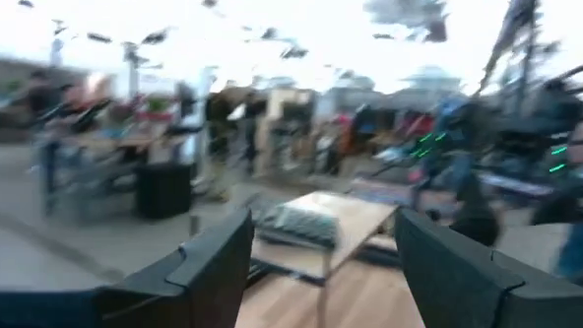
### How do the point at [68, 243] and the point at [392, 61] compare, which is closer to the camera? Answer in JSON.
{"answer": "point at [68, 243]"}

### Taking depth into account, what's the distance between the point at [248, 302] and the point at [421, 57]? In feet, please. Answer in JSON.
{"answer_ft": 10.5}

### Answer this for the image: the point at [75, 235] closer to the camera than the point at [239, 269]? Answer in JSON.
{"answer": false}

